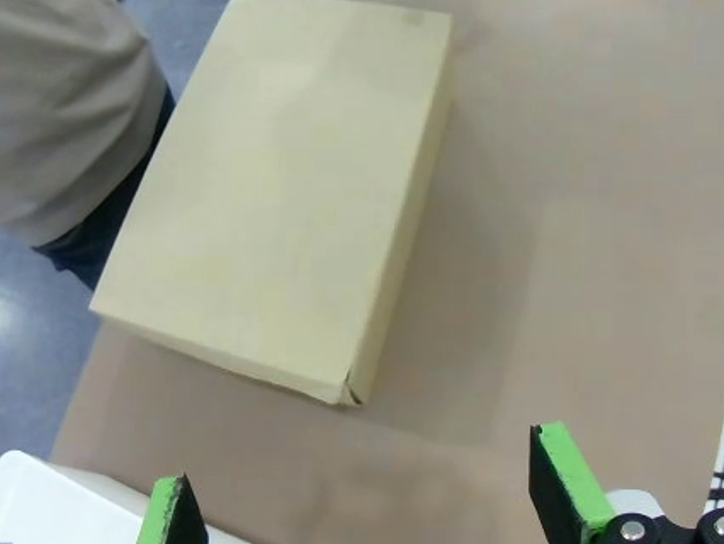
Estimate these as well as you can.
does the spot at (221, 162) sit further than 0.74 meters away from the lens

Nope.

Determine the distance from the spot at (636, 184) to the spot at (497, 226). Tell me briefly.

approx 0.154 meters

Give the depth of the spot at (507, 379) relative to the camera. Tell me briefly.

It's 0.522 meters away.

